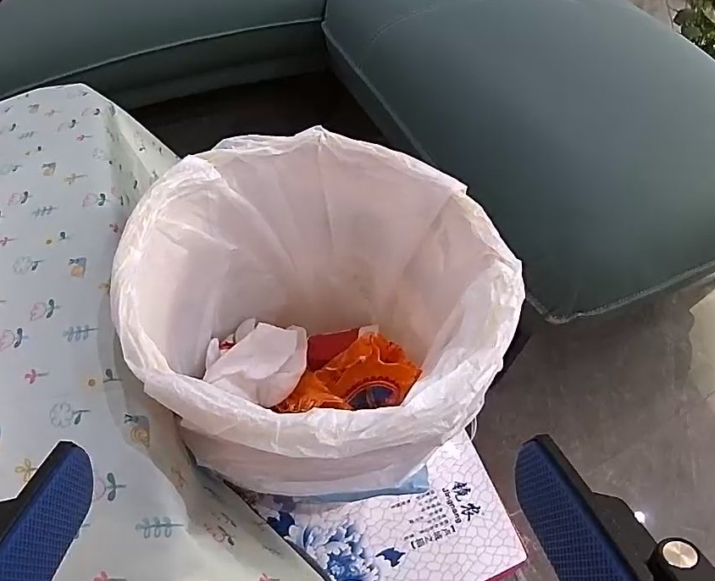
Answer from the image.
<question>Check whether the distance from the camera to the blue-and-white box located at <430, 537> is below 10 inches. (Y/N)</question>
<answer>N</answer>
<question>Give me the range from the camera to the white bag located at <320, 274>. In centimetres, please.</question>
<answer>Approximately 48.4 centimetres</answer>
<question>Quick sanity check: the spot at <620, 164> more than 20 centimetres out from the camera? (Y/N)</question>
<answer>Y</answer>
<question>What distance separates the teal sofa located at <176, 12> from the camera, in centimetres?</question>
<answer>Approximately 80.5 centimetres</answer>
